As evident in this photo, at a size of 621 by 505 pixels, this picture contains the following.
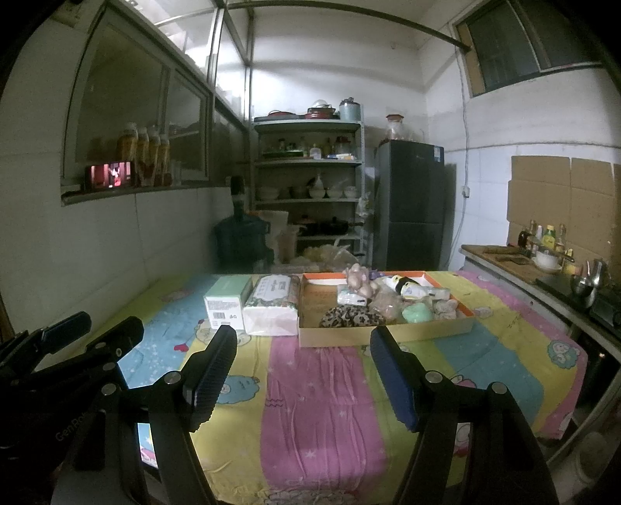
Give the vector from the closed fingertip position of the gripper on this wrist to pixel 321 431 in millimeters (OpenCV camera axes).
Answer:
(14, 130, 70)

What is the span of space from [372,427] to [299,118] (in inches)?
86.89

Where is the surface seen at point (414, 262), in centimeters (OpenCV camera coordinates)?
(101.3, -3.1, 207.6)

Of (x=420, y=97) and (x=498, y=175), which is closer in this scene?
(x=498, y=175)

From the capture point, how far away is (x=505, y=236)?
4.254 ft

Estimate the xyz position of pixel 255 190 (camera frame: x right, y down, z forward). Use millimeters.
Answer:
(-445, -669, 2021)

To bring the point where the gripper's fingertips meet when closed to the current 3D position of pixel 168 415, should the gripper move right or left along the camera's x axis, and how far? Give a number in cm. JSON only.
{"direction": "left", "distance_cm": 4.3}

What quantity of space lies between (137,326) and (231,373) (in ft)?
0.614

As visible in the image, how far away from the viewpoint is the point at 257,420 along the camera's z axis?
0.696 ft

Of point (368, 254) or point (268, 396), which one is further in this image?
point (368, 254)

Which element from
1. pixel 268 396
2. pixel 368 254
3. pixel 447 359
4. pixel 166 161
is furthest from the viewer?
pixel 368 254

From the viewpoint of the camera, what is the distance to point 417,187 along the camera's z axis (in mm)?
1834

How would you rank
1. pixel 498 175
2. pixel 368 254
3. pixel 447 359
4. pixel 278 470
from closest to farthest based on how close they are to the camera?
pixel 278 470 → pixel 447 359 → pixel 498 175 → pixel 368 254

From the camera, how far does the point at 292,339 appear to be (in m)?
0.355

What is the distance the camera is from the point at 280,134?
212.7 centimetres

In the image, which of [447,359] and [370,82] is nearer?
[447,359]

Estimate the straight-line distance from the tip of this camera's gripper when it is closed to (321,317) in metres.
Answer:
0.290

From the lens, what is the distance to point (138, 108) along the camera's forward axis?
0.496 metres

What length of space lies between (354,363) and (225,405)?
6.83 inches

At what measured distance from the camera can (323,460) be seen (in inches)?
6.58

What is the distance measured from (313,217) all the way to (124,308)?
2041 mm

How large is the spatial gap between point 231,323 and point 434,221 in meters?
2.118

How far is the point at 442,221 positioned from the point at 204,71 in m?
2.268

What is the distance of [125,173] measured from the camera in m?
0.435

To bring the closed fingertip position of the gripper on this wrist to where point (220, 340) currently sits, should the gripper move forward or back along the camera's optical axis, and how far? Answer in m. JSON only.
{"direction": "back", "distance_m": 0.032}

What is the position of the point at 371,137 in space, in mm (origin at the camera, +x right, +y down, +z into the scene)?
(685, -1341, 2181)

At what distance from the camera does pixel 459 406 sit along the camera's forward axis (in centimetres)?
6.1
